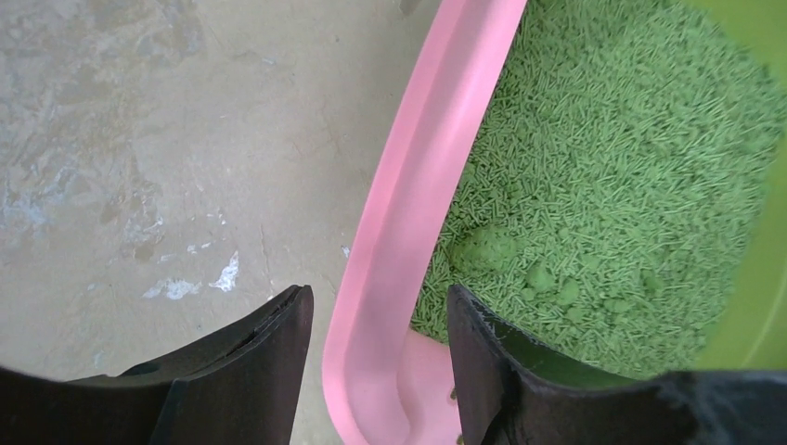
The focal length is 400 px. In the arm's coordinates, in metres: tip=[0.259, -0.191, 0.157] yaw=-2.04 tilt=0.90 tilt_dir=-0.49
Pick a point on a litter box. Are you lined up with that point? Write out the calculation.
Litter box: pixel (386, 365)
Where the gripper would land if it went straight down: (379, 289)
Gap right in the image ≈ 0.003 m
Gap up in the image ≈ -0.034 m
Image right, in the arm's axes = (cos(yaw), sin(yaw)) = (cos(-2.04), sin(-2.04)) = (-0.452, -0.892)
Image up, in the arm's axes = (-sin(yaw), cos(yaw)) = (0.892, -0.452)
Move = gap right × image right + gap up × image up = 0.003 × (-0.452, -0.892) + (-0.034) × (0.892, -0.452) = (-0.032, 0.013) m
New position = tip + move = (0.259, -0.191) + (-0.032, 0.013) = (0.227, -0.178) m
Length of the move = √((-0.032)² + 0.013²) = 0.035 m
Lined up (within 0.02 m)? 0.035 ≥ 0.02, so no
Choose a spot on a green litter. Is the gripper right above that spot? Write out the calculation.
Green litter: pixel (611, 195)
Where the gripper would land if it went straight down: (379, 289)
Gap right in the image ≈ 0.163 m
Gap up in the image ≈ 0.058 m
Image right, in the arm's axes = (cos(yaw), sin(yaw)) = (cos(-2.04), sin(-2.04)) = (-0.452, -0.892)
Image up, in the arm's axes = (-sin(yaw), cos(yaw)) = (0.892, -0.452)
Move = gap right × image right + gap up × image up = 0.163 × (-0.452, -0.892) + 0.058 × (0.892, -0.452) = (-0.022, -0.172) m
New position = tip + move = (0.259, -0.191) + (-0.022, -0.172) = (0.237, -0.363) m
Length of the move = √((-0.022)² + (-0.172)²) = 0.173 m
Lined up (within 0.02 m)? 0.173 ≥ 0.02, so no
